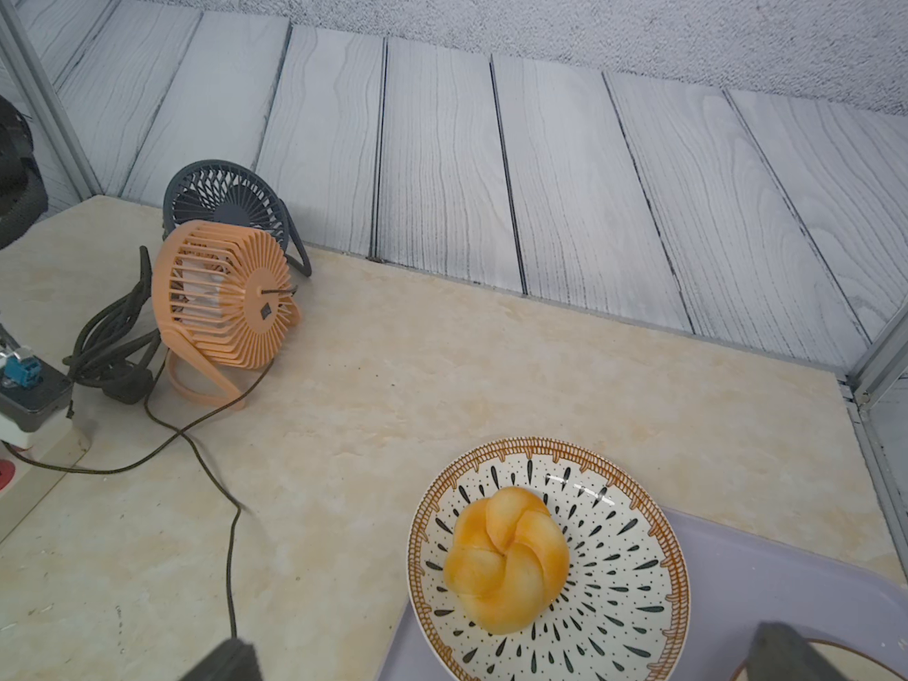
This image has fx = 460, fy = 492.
distance camera the yellow bun Answer: The camera sees the yellow bun at a depth of 12.6 inches.
distance camera the lilac tray Answer: The camera sees the lilac tray at a depth of 14.4 inches.
distance camera the orange desk fan Answer: The camera sees the orange desk fan at a depth of 15.9 inches.
